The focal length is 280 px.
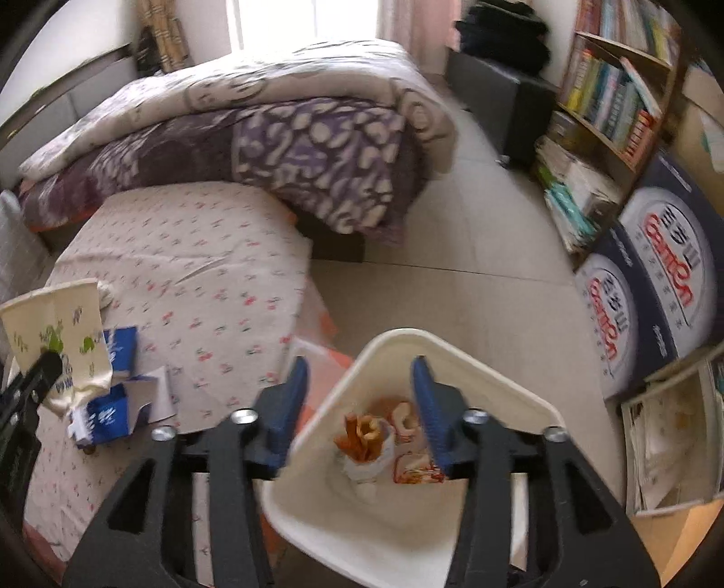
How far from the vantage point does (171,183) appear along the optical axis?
419 mm

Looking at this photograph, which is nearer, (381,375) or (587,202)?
(381,375)

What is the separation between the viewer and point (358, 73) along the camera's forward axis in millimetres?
364

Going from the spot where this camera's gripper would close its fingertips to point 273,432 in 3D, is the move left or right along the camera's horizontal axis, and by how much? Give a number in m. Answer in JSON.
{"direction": "left", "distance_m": 0.027}

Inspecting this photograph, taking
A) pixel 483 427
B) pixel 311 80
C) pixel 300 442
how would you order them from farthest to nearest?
pixel 311 80
pixel 300 442
pixel 483 427

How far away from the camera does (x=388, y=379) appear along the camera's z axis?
310mm

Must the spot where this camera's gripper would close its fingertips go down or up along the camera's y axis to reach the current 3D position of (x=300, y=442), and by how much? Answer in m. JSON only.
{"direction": "down", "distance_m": 0.081}

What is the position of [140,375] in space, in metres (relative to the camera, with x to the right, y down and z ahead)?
(-0.236, 0.085, 0.220)

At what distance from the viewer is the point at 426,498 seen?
1.141 feet

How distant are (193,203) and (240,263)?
18.3 cm

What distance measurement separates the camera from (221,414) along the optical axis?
20.9 centimetres

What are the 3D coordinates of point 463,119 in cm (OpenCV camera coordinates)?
(55.8, -97.7, 124.5)

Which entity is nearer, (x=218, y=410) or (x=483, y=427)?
(x=483, y=427)

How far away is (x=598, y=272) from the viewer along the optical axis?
51.6 centimetres

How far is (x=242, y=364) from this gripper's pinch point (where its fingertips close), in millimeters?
157

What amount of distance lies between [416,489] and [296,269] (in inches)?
14.90

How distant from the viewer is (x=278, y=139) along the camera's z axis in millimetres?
383

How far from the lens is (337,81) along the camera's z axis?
0.369m

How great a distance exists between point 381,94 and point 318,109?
0.109 meters

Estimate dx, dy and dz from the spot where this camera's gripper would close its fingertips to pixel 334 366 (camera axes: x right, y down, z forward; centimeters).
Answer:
(-3.0, 3.8, 15.9)

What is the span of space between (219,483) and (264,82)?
0.564 metres

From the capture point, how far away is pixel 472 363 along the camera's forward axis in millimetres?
238

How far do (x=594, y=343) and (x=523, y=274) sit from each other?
0.896ft

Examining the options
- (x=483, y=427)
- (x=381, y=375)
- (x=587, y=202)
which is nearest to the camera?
(x=483, y=427)

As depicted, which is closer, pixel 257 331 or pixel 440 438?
pixel 440 438

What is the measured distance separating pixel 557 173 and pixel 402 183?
0.661 m

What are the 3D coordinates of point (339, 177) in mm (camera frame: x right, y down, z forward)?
(-34, -175, 388)
